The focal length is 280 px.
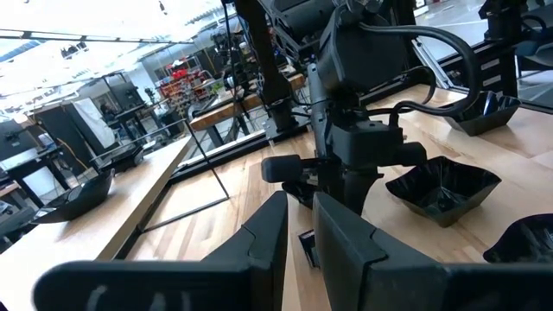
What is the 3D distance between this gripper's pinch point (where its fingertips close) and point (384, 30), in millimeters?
188

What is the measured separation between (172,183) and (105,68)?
13.907 feet

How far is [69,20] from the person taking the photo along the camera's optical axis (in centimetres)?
382.7

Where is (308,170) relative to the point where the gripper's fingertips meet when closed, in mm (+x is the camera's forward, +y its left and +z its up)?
(210, -23, 5)

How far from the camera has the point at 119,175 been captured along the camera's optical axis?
1.513 ft

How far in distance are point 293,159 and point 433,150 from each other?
258mm

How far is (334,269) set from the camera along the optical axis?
7.9 cm

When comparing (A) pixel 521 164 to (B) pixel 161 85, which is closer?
(A) pixel 521 164

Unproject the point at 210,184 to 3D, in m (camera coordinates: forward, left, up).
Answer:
(0.685, 0.167, -0.063)

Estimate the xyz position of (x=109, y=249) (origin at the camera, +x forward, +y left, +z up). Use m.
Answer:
(0.235, 0.144, -0.077)

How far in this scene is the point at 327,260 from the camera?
8.6 cm

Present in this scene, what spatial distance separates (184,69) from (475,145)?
4171 millimetres

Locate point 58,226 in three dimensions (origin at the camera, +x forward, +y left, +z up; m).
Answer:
(0.345, 0.275, -0.085)

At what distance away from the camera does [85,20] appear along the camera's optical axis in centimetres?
387.7

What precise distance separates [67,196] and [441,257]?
43.3cm

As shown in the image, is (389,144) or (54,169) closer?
(389,144)

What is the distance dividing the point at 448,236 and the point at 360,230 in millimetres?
265

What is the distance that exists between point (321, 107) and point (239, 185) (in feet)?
1.146

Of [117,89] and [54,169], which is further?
[117,89]

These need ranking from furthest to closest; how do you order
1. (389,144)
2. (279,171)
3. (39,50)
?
(39,50) → (279,171) → (389,144)

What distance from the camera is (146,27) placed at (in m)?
4.102

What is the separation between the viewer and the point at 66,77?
4020 millimetres

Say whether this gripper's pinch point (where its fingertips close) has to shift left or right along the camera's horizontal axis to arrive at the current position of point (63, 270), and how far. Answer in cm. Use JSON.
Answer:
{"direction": "left", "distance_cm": 3.7}

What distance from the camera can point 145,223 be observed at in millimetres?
629

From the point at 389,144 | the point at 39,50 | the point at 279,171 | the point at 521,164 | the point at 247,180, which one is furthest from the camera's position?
the point at 39,50

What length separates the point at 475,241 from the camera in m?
0.266

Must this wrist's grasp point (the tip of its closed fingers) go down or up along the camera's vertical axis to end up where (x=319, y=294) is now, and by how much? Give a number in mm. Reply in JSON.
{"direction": "down", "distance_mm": 119}
